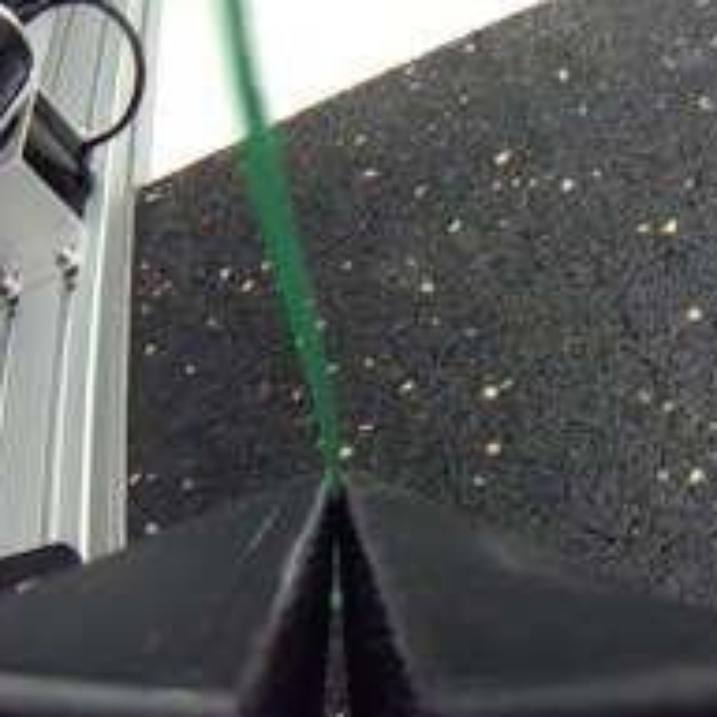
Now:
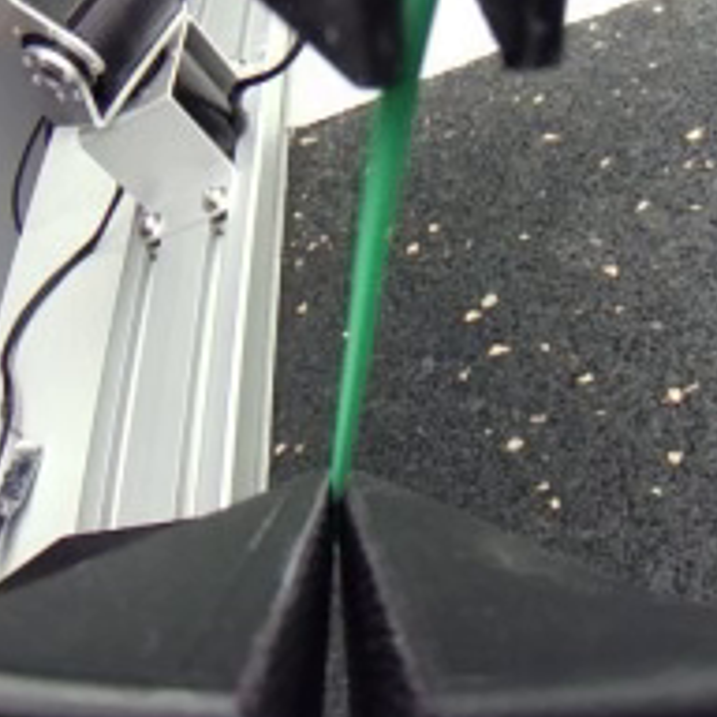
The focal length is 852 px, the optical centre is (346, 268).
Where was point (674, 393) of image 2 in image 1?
[489, 391]
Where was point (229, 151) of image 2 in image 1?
[78, 209]
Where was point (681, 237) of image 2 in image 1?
[491, 250]
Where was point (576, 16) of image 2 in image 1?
[395, 63]
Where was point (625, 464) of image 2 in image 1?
[448, 459]
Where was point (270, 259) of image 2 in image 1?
[120, 307]
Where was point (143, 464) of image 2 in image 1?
[10, 508]
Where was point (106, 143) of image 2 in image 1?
out of view
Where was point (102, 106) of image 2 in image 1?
out of view
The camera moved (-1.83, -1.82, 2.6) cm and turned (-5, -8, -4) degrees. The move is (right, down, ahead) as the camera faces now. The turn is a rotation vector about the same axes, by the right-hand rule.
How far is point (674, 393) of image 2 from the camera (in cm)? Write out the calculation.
Match in image 1: (489, 391)
Lens distortion: too large to triangulate
Depth ≈ 26.3 cm
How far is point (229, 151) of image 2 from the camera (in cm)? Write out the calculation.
Match in image 1: (78, 209)
Lens distortion: too large to triangulate
Depth ≈ 40.9 cm
